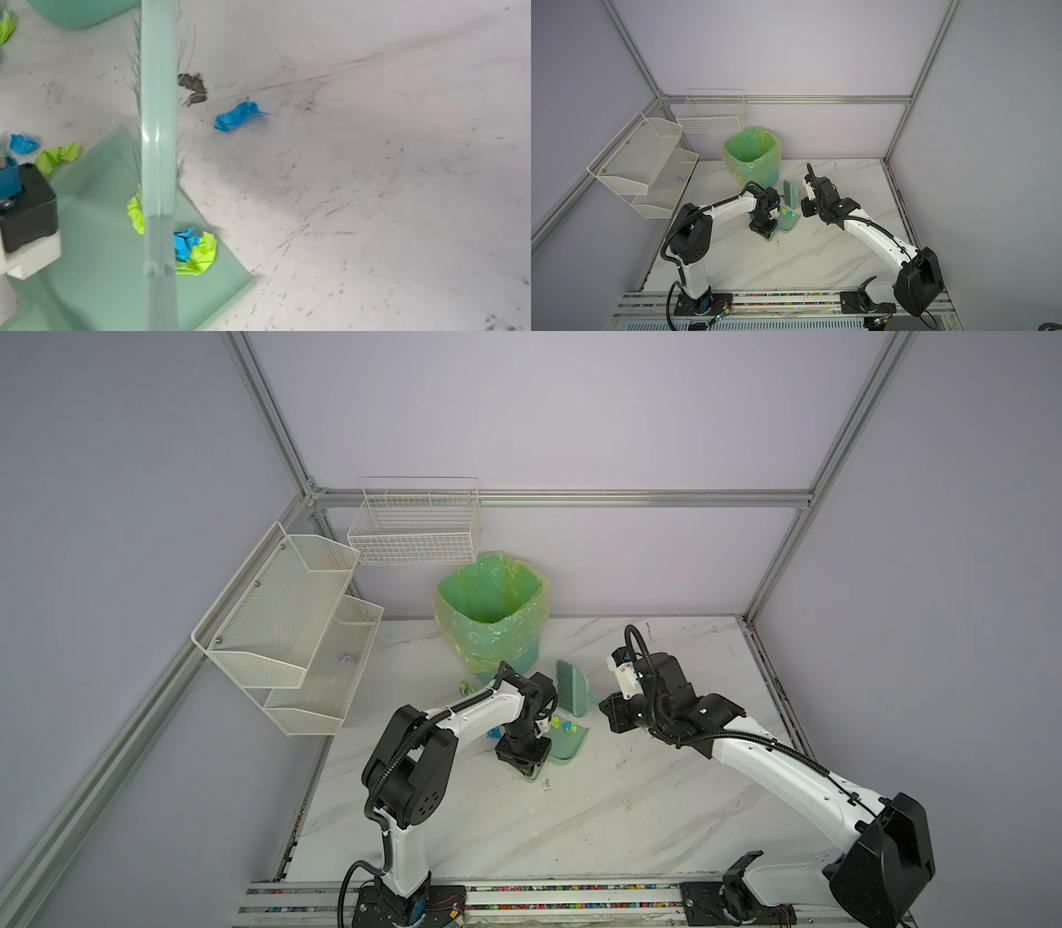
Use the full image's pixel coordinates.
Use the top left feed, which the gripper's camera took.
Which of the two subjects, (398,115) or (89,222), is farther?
(398,115)

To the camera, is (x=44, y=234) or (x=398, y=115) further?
(x=398, y=115)

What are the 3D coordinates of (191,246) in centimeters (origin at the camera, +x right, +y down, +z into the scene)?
(-5.1, 5.2, 28.0)

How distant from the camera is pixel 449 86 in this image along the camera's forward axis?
321 mm

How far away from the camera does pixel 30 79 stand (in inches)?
13.33

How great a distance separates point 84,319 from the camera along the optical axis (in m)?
0.272

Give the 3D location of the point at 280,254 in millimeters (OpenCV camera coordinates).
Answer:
(7, 55, 286)

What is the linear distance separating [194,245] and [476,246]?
0.550 ft

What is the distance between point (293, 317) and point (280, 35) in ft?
0.640

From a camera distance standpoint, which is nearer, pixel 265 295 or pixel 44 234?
pixel 44 234

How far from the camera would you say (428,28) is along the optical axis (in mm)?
336

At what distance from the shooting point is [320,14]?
1.129 feet

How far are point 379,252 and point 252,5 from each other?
200mm

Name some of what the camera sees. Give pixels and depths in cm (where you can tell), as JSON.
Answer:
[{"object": "paper scraps", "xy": [189, 250], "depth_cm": 27.9}, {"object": "pale green dustpan", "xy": [91, 217], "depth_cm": 29.6}, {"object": "brush", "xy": [159, 82]}]

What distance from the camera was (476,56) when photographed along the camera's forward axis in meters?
0.327

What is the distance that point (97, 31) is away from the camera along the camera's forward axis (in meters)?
0.351

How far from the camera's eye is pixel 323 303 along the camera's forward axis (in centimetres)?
27.6

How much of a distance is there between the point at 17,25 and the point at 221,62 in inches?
8.05
